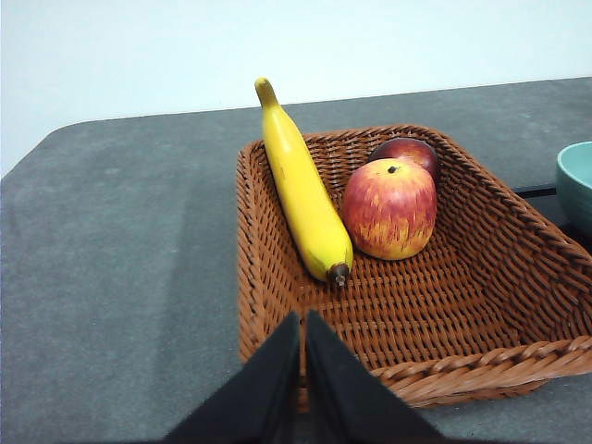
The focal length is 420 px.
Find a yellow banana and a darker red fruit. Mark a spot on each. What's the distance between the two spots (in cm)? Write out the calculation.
Yellow banana: at (303, 190), depth ≈ 33.0 cm
Darker red fruit: at (407, 150), depth ≈ 35.2 cm
Difference across the image ≈ 9.4 cm
Depth difference = 35.2 - 33.0 = 2.2 cm
Straight-line distance = √(difference across the image² + depth difference²) = √(9.4² + 2.2²) = 9.7 cm
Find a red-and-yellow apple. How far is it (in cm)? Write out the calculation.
Pixel: (390, 206)
Edges: (388, 159), (388, 259)
Size in the image = 259 - 159 = 100 px
Physical size ≈ 7.5 cm
Distance = focal length · physical size / size in the image = 420 · 7.5 / 100 = 31.5 cm
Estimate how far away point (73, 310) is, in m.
0.305
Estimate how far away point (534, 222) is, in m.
0.268
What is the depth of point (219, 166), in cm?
50.4
